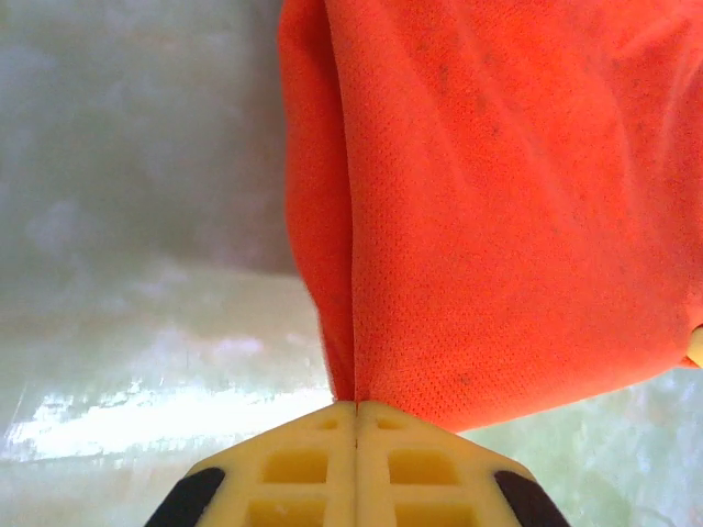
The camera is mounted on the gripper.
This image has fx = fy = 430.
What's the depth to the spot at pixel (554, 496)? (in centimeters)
24.7 cm
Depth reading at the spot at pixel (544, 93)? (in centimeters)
16.6 cm
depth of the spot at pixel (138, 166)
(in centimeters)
12.3 cm
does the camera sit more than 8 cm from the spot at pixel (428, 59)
yes
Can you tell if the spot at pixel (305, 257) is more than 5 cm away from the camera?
yes
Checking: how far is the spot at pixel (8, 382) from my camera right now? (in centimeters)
11.4 cm
